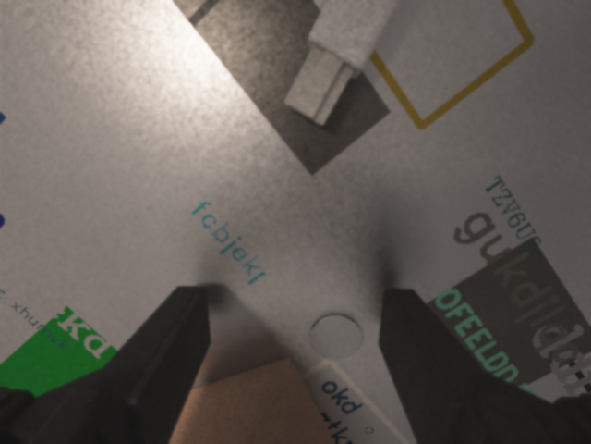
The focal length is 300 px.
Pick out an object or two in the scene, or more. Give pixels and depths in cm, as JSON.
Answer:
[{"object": "plug", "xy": [338, 53], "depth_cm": 7.0}]

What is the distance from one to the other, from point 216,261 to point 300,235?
30mm

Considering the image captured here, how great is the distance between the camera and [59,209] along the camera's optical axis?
0.097 metres

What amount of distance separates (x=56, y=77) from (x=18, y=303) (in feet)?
0.268

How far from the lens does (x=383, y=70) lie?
0.082m

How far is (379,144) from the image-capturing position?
3.46 inches

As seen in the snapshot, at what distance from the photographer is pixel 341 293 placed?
4.02 inches

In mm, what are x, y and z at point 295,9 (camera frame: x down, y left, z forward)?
(-56, 0, 79)

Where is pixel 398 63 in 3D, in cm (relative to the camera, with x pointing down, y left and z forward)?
(-4.4, -2.8, 8.2)

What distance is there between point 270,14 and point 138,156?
0.056m

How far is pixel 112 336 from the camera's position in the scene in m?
0.111

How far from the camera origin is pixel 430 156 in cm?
8.8

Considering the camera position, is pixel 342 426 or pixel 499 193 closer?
pixel 499 193

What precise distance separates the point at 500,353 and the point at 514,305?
2.0 cm

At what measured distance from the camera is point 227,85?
85 mm

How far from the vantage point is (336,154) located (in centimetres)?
8.9

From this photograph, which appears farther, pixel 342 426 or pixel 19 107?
pixel 342 426

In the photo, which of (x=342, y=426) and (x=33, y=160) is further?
(x=342, y=426)
